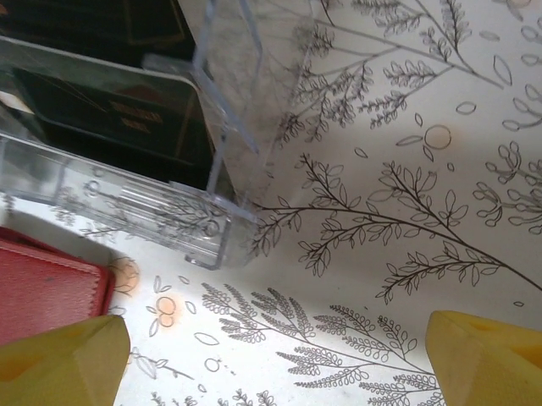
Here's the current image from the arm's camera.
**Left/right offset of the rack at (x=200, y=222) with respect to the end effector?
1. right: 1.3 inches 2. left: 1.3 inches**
2

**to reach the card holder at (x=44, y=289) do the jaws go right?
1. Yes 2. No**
2

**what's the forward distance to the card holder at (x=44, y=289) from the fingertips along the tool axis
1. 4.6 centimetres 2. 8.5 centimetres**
1

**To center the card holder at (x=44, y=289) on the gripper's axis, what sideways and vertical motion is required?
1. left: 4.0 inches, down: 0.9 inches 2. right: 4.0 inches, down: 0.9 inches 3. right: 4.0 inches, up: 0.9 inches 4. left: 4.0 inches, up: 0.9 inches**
1

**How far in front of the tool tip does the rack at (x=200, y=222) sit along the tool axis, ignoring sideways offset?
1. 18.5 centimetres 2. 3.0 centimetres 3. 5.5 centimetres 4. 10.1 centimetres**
3

